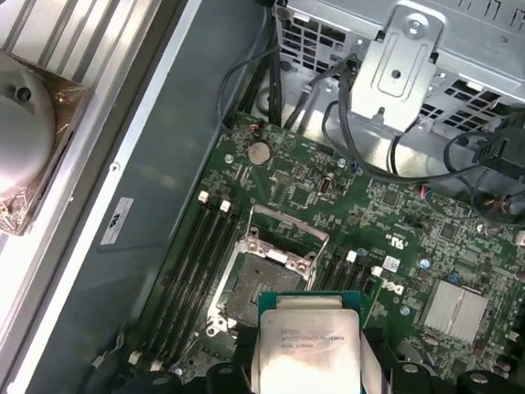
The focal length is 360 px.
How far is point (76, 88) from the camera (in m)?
0.348
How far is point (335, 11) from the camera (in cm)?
25.2
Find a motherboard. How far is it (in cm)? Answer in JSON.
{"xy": [283, 216], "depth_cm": 32.2}
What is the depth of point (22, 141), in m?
0.314
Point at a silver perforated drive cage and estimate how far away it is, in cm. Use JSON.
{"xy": [454, 51], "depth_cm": 24.7}
